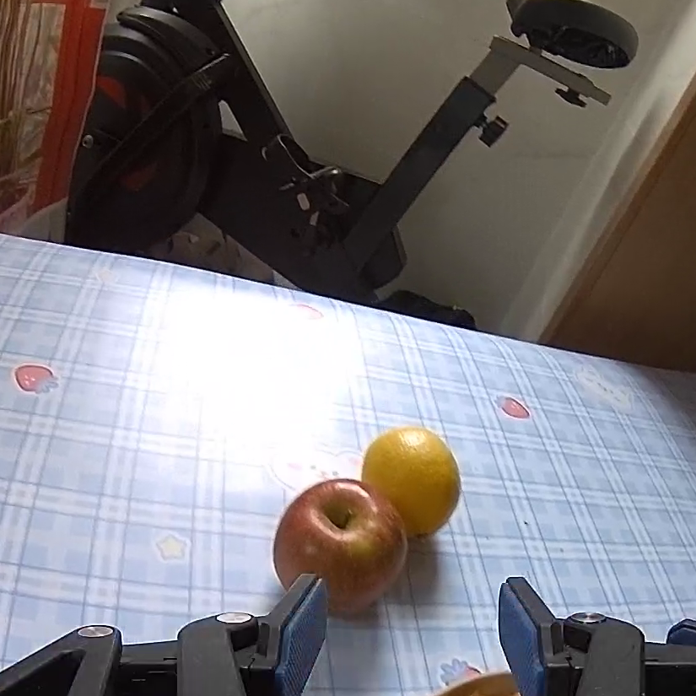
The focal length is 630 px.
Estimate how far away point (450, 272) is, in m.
1.297
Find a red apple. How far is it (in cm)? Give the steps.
Position in the image: (341, 533)
Opposite edges: (282, 515), (399, 573)
Size in pixels = √((399 - 282)² + (573 - 515)²) = 131 px
Actual size ≈ 5.7 cm
Distance = focal length × actual size / size in pixels = 630 × 5.7 / 131 = 27.4 cm
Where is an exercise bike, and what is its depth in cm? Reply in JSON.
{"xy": [159, 156], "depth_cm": 95.3}
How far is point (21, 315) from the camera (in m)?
0.343
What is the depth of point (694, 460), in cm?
53.4
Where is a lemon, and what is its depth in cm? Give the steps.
Position in the image: (412, 465)
Opposite edges: (380, 435), (450, 514)
Size in pixels = √((450 - 380)² + (514 - 435)²) = 106 px
Actual size ≈ 5.5 cm
Distance = focal length × actual size / size in pixels = 630 × 5.5 / 106 = 32.7 cm
